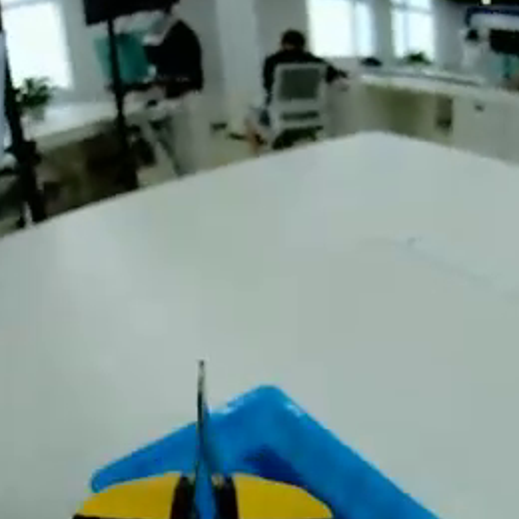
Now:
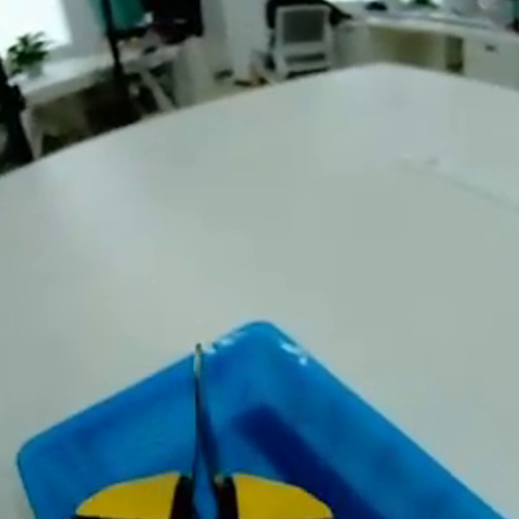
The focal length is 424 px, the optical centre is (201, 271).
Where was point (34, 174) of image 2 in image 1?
[49, 233]
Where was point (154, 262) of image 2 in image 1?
[172, 327]
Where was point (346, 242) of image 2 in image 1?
[332, 315]
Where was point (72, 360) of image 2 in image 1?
[108, 408]
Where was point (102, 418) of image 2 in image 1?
[153, 452]
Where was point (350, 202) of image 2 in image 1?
[337, 279]
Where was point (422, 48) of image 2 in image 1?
[413, 105]
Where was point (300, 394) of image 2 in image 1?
[295, 437]
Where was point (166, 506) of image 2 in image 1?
on the gripper
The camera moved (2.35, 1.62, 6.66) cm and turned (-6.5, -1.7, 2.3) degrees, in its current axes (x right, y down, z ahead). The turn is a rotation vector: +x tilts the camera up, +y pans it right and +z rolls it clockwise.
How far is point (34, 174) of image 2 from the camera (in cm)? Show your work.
In image 1: (49, 233)
Lens distortion: too large to triangulate
Depth by eye ≈ 60.0 cm
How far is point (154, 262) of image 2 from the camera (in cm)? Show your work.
In image 1: (172, 327)
Lens distortion: small
Without the rotation = (172, 327) rotated by (6.5, 1.7, -2.3) degrees = (186, 279)
Disparity in x = 186 − 154 = 32 px
Pixels from centre = 186 − 201 = -15 px
Depth = (focal length × move right − pixels from centre × move ahead) ÷ disparity = (424 × 2.35 − (-15) × 6.66) ÷ 32 = (996.4 − (-99.9)) ÷ 32 = 1096.3 ÷ 32 = 34.3 cm
